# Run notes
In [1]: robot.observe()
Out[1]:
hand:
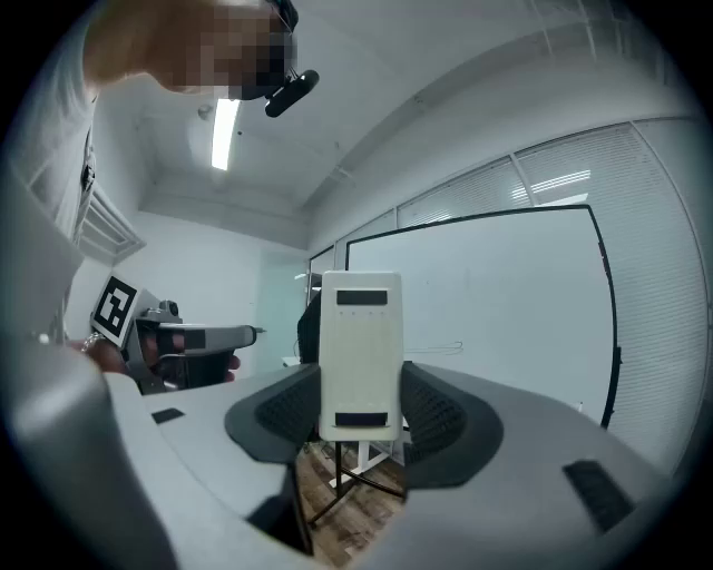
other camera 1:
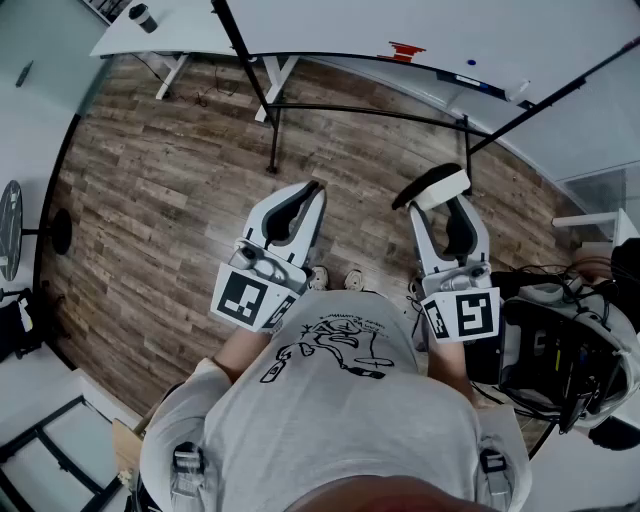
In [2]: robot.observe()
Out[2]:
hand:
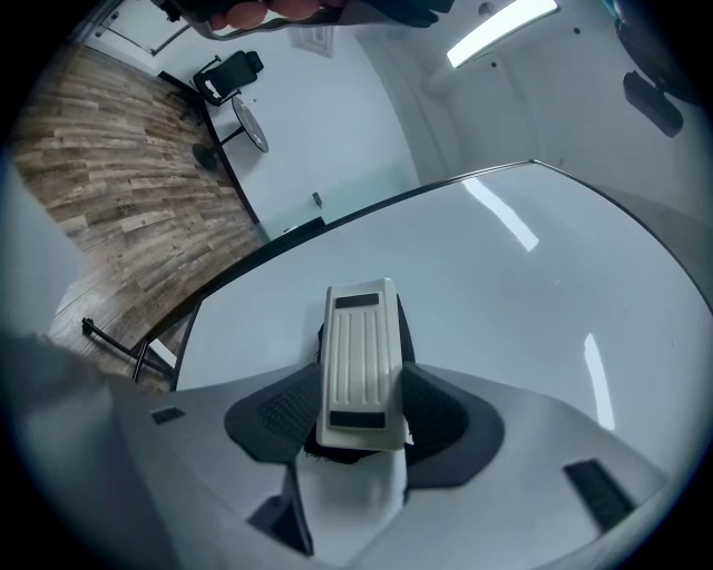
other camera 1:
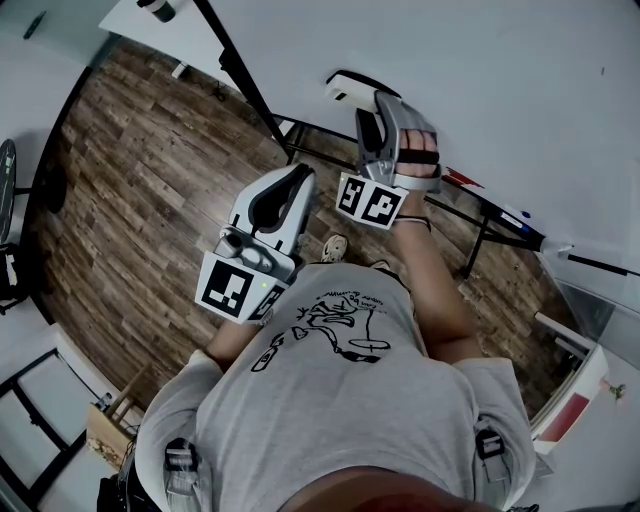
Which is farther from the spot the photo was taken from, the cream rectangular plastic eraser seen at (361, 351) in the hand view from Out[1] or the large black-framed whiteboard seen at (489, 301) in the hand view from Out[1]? large black-framed whiteboard
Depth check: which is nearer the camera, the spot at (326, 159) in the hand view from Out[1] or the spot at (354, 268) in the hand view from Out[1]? spot at (354, 268) in the hand view from Out[1]
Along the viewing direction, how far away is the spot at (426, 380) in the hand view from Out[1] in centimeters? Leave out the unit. 7.2
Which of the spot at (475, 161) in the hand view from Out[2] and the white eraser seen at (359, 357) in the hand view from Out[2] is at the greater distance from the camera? spot at (475, 161) in the hand view from Out[2]
